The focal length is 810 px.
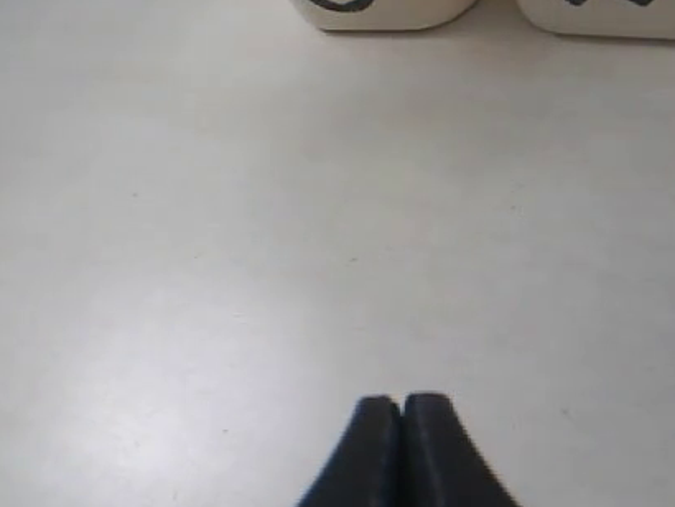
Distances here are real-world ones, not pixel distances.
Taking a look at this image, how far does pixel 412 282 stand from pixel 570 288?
86 mm

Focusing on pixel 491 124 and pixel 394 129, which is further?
pixel 394 129

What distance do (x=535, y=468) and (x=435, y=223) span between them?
0.510 ft

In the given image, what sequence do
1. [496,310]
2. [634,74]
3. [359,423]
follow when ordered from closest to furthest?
1. [359,423]
2. [496,310]
3. [634,74]

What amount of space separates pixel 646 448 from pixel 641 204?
13.0 cm

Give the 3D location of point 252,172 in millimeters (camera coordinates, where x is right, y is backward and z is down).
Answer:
(-57, -550, -55)

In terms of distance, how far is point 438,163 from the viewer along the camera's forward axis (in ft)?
1.579

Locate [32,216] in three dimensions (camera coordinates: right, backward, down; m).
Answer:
(-0.225, -0.625, -0.028)

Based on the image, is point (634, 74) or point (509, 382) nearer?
point (509, 382)

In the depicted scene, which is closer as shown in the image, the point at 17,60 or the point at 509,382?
the point at 509,382

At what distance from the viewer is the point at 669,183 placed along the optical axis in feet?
1.328

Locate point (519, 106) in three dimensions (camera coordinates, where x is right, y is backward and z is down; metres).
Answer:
(0.110, -0.481, -0.089)

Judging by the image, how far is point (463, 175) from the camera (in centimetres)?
46.8

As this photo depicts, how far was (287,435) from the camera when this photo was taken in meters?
0.416

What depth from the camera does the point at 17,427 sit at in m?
0.501

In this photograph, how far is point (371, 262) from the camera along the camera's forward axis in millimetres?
459

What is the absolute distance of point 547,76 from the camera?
0.485 meters

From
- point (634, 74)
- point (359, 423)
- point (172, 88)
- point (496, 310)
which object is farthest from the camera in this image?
point (172, 88)

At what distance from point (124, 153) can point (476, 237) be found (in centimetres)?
30.7

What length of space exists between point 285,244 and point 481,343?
0.150m

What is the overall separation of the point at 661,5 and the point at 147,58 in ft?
1.392

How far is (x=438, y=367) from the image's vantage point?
400 millimetres

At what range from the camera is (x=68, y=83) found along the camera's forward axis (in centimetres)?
72.2
